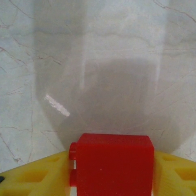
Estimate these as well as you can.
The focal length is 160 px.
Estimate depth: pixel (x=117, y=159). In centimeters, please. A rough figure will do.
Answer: 8 cm
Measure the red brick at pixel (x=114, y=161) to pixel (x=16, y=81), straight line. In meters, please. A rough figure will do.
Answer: 0.07 m
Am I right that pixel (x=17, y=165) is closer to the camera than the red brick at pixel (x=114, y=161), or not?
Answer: No
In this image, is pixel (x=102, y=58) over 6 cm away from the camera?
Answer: Yes
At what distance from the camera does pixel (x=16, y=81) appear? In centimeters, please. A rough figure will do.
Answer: 10 cm
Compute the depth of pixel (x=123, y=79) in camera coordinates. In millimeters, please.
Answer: 87 mm
